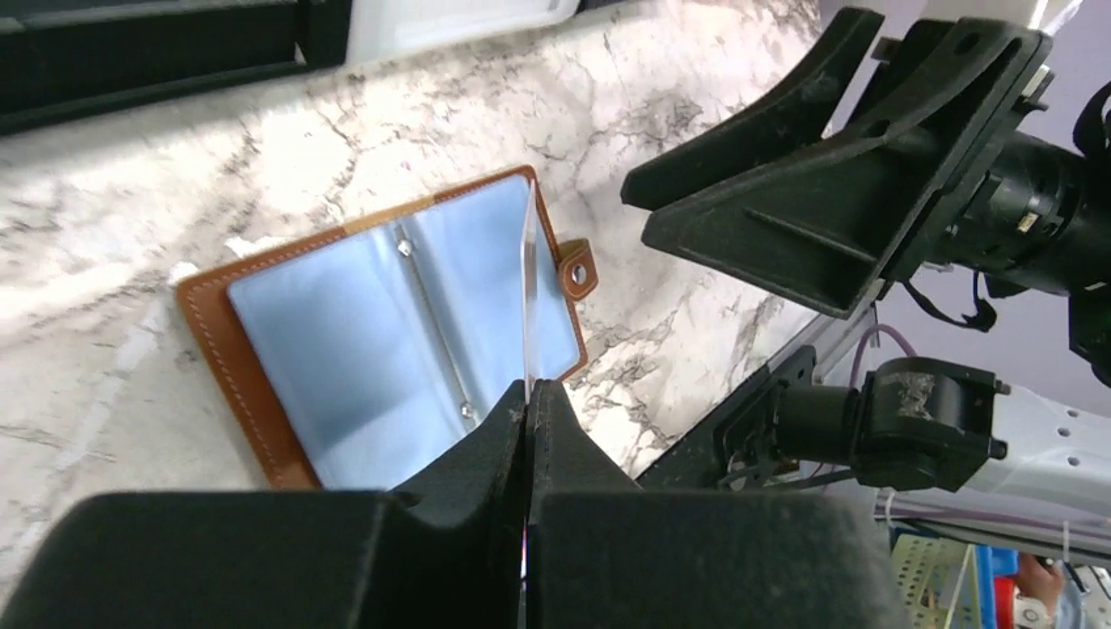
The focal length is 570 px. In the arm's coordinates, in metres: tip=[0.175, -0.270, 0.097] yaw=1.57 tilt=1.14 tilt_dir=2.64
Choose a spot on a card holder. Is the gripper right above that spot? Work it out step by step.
Card holder: pixel (357, 326)
Where the gripper would land: (374, 380)
Error right in the image ≈ -0.007 m
Error up in the image ≈ 0.019 m
Image right, in the arm's axes = (cos(yaw), sin(yaw)) = (cos(1.57), sin(1.57)) = (0.001, 1.000)
Image up, in the arm's axes = (-sin(yaw), cos(yaw)) = (-1.000, 0.001)
Move = error right × image right + error up × image up = -0.007 × (0.001, 1.000) + 0.019 × (-1.000, 0.001) = (-0.019, -0.007) m
Target = tip + move = (0.175, -0.270) + (-0.019, -0.007) = (0.156, -0.277) m
Distance to move = √((-0.019)² + (-0.007)²) = 0.02025 m
Lined up (within 0.02 m)? 0.02025 ≥ 0.02, so no
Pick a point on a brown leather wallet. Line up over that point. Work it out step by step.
Brown leather wallet: pixel (202, 291)
Where the gripper would land: (374, 380)
Error right in the image ≈ -0.055 m
Error up in the image ≈ 0.028 m
Image right, in the arm's axes = (cos(yaw), sin(yaw)) = (cos(1.57), sin(1.57)) = (0.001, 1.000)
Image up, in the arm's axes = (-sin(yaw), cos(yaw)) = (-1.000, 0.001)
Move = error right × image right + error up × image up = -0.055 × (0.001, 1.000) + 0.028 × (-1.000, 0.001) = (-0.028, -0.055) m
Target = tip + move = (0.175, -0.270) + (-0.028, -0.055) = (0.147, -0.325) m
Distance to move = √((-0.028)² + (-0.055)²) = 0.062 m
Already lined up (within 0.02 m)? 0.062 ≥ 0.02, so no
